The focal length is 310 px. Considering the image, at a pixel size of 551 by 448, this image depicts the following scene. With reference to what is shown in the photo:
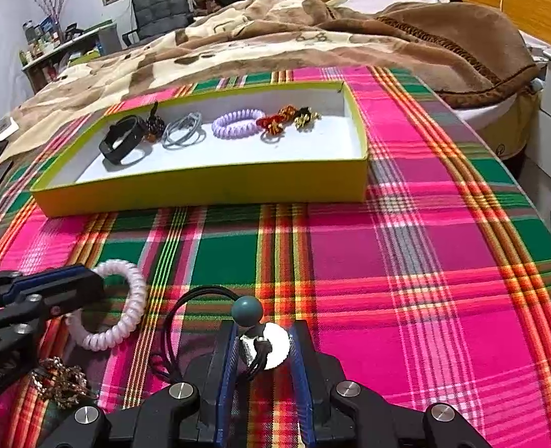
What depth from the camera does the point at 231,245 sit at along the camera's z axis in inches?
7.29

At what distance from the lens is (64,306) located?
127 mm

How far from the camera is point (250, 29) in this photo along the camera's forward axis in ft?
3.217

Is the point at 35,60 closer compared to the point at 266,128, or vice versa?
the point at 266,128

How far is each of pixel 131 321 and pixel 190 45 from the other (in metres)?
1.132

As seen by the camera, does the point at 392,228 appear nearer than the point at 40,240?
Yes

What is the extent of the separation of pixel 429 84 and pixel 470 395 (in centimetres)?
62.9

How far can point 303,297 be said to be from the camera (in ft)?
0.505

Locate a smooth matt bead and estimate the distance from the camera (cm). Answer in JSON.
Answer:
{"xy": [246, 310], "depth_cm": 12.3}

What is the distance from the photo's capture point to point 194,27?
1.238m

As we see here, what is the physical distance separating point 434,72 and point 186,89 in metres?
0.523

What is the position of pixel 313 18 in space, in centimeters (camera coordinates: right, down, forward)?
(16.6, -86.2, 109.4)

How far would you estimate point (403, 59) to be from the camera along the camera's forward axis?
2.069ft

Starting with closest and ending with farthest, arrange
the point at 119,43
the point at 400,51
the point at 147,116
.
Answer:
1. the point at 147,116
2. the point at 400,51
3. the point at 119,43

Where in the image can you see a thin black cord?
[182, 318]

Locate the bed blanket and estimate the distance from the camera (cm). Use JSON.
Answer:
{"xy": [314, 34], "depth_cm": 87.0}

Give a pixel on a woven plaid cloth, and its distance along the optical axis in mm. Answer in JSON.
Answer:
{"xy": [415, 241], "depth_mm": 172}

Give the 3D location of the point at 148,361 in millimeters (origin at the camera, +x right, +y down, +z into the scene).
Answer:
(-63, 67, 134)

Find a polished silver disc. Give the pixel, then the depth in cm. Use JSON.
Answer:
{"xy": [276, 346], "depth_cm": 12.1}

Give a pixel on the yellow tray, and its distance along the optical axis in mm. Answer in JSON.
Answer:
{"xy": [212, 196], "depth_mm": 207}

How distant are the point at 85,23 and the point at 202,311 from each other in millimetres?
2929

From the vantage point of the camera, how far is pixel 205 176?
19.5 centimetres

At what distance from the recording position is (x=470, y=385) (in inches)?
4.21
